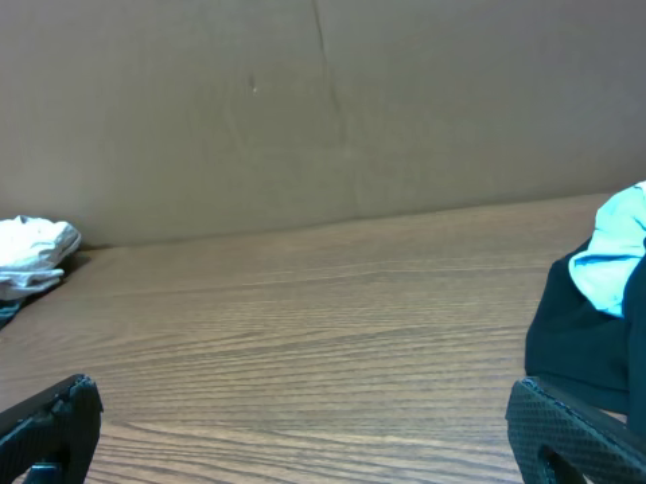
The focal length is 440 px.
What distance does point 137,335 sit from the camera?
49.2 cm

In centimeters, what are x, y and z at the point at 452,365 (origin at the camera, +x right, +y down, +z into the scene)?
(10.3, 9.8, 35.3)

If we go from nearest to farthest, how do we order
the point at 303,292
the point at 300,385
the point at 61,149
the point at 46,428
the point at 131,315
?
the point at 46,428, the point at 300,385, the point at 303,292, the point at 131,315, the point at 61,149

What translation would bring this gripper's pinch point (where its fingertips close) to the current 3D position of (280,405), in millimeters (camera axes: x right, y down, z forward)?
(-30, 98, 257)

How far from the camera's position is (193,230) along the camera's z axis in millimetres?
717

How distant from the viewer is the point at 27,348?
1.697ft

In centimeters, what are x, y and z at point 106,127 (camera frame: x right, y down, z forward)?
(-32.6, -17.4, 64.0)

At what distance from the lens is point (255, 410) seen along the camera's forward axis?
353mm

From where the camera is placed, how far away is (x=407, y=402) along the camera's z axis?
1.080ft

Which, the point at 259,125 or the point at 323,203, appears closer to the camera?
the point at 259,125

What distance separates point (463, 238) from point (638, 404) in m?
0.278

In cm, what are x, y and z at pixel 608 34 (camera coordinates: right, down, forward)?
(30.4, -22.2, 47.4)

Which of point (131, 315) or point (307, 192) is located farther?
point (307, 192)

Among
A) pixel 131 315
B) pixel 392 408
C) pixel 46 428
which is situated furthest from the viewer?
pixel 131 315

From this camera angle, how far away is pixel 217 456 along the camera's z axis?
1.047 ft

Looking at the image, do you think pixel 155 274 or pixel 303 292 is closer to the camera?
pixel 303 292

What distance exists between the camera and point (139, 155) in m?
0.656

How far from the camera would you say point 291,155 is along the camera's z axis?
61.2cm

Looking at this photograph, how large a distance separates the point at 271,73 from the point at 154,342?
1.171 feet

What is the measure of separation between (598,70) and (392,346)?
38.9 cm

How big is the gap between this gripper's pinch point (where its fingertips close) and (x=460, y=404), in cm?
26.0

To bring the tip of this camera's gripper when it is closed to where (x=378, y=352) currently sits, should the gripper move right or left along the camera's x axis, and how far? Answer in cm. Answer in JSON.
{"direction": "right", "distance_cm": 5.3}

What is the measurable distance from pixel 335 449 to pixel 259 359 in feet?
0.428

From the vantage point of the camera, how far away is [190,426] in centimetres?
35.0

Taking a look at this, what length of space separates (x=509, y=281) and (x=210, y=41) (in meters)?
0.450

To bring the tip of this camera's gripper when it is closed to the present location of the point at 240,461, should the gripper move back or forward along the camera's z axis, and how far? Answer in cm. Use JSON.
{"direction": "forward", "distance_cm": 21.7}

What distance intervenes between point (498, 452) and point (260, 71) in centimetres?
48.5
